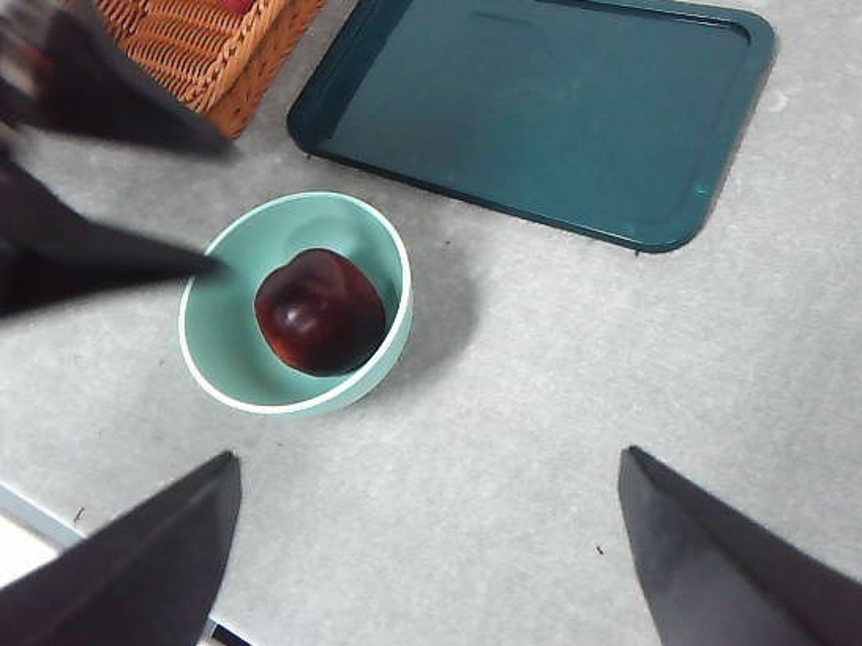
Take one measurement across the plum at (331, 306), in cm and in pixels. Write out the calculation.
Real span ≈ 6.0 cm
Opposite edges: (271, 350), (370, 280)
Apparent span = √((370 − 271)² + (350 − 280)²) = 121 px
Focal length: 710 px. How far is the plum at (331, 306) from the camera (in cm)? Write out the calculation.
Depth = focal length × real span / apparent span = 710 × 6.0 / 121 = 35.2 cm
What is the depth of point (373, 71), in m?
0.47
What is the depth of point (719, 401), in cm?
32.9
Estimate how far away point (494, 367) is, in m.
0.36
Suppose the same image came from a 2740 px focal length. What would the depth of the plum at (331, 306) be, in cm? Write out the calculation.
Depth = focal length × real span / apparent span = 2740 × 6.0 / 121 = 135.9 cm
